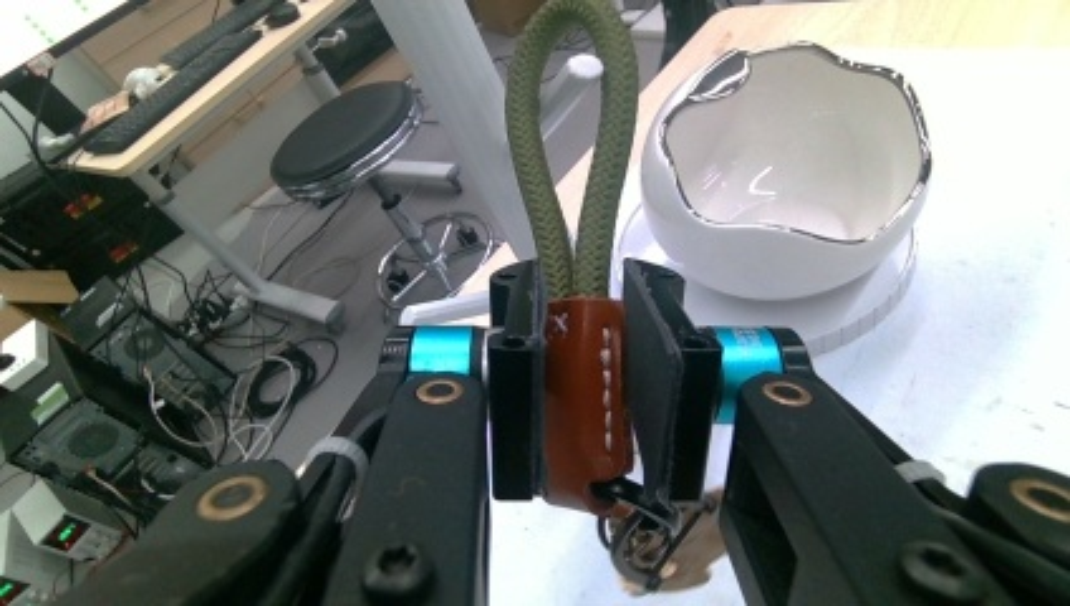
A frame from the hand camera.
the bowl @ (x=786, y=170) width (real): 13 centimetres
